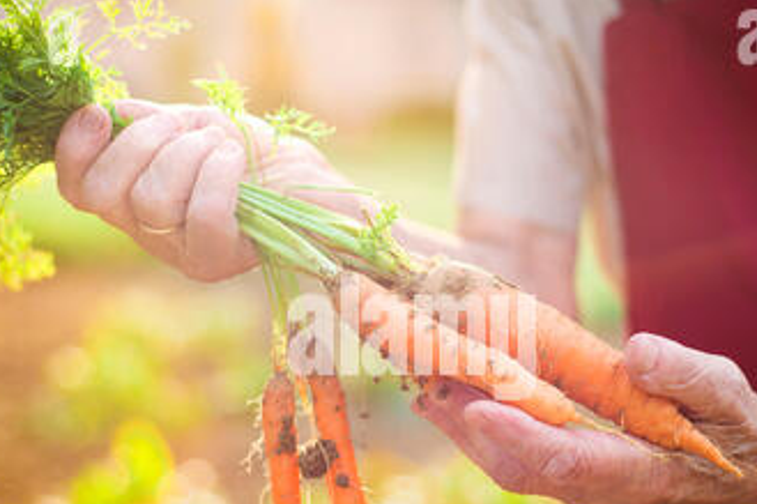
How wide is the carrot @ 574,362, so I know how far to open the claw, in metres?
0.029 m.

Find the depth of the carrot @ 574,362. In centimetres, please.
46.4 cm.

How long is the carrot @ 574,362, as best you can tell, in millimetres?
170 mm.

